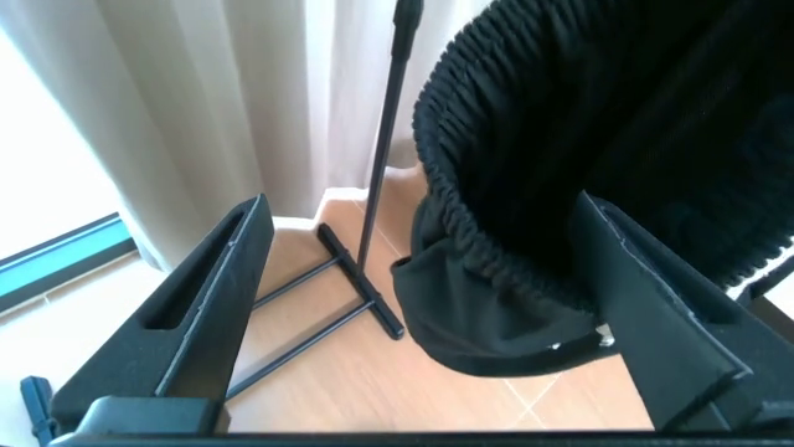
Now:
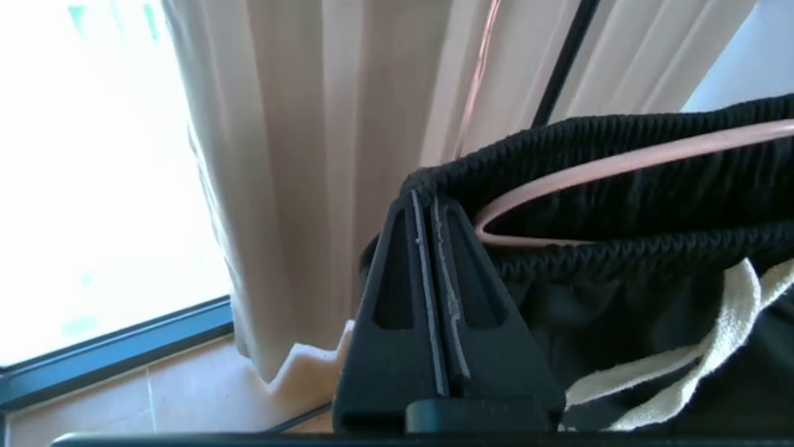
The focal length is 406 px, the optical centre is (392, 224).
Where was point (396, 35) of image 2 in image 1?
out of view
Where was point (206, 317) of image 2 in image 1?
[103, 233]
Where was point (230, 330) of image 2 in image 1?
[132, 246]
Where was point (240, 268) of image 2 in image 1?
[102, 165]
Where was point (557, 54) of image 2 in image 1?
out of view
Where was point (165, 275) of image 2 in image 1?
[31, 190]
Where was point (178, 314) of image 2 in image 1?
[67, 235]
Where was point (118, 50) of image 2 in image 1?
out of view
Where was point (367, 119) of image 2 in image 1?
out of view
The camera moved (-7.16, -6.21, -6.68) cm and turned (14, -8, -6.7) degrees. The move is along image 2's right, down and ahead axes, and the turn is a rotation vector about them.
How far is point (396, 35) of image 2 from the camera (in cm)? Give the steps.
Same point in image 1: out of view, so can't triangulate
Estimated depth ~ 65.5 cm
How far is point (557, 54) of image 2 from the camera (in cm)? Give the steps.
Same point in image 1: out of view, so can't triangulate
Estimated depth ~ 81.2 cm
